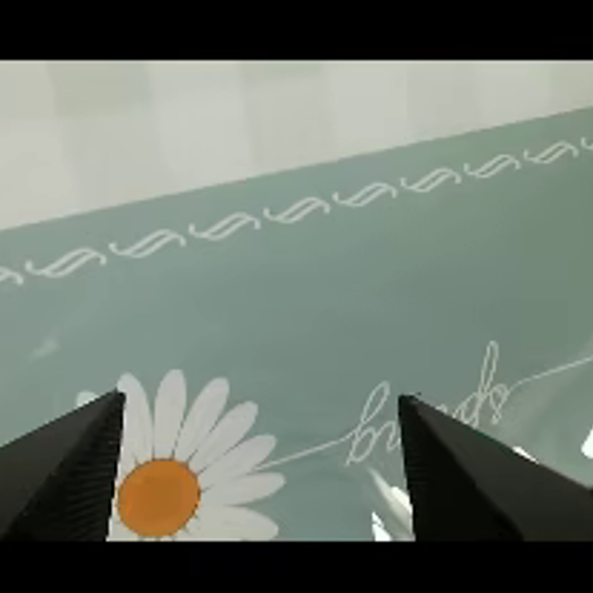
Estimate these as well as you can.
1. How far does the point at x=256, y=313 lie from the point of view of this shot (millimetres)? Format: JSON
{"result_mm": 318}
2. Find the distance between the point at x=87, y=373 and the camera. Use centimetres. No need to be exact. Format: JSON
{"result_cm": 30}
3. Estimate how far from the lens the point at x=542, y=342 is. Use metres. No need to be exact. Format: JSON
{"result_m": 0.37}
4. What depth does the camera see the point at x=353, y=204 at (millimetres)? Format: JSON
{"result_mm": 327}
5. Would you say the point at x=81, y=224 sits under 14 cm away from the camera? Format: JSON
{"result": false}
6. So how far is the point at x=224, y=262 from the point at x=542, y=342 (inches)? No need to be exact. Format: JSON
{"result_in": 7}
